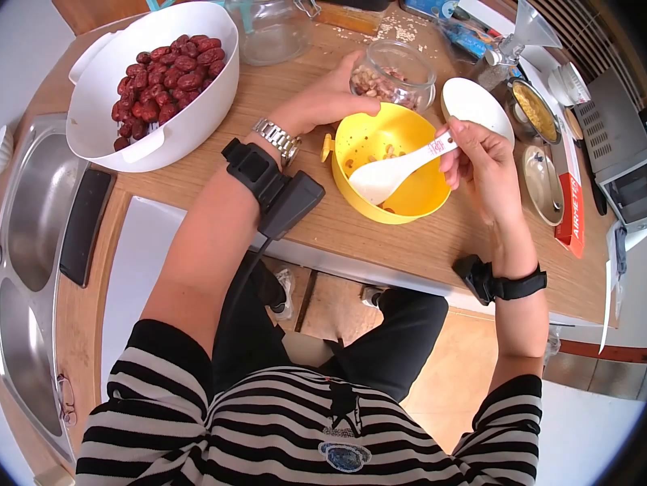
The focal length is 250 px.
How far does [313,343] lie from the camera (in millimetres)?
571

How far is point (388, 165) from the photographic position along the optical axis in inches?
9.05

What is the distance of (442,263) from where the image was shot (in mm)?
275

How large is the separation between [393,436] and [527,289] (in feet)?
0.649

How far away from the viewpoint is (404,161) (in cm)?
22.2

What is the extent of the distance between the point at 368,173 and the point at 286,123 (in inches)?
3.65

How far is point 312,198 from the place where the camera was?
0.746ft

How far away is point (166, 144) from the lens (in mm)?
180

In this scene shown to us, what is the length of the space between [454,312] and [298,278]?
84.2 cm

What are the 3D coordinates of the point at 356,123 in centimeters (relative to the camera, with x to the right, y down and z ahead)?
(4.0, -13.8, 26.7)

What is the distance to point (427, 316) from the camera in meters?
0.524

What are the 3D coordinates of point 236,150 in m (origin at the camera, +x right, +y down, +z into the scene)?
(-0.078, -0.084, 0.206)

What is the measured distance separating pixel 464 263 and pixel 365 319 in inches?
31.49

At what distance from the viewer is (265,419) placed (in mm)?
170

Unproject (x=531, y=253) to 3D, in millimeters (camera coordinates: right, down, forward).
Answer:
(207, 12, 182)

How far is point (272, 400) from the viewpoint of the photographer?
0.198 meters

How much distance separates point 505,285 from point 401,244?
0.432 feet

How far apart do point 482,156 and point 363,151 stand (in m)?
0.144
